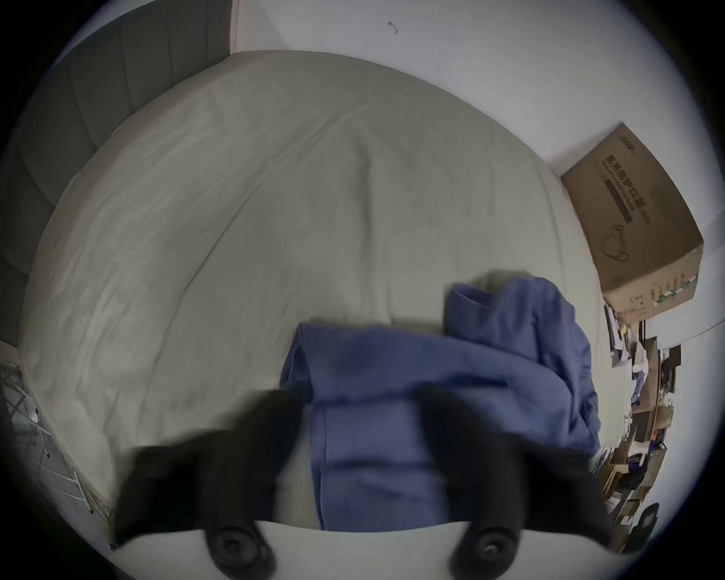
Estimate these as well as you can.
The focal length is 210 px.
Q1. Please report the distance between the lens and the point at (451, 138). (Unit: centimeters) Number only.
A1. 33.9

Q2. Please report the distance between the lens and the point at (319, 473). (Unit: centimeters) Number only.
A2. 12.5

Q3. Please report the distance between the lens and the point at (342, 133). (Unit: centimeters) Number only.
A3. 25.6

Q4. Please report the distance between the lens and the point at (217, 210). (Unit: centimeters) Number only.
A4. 17.6

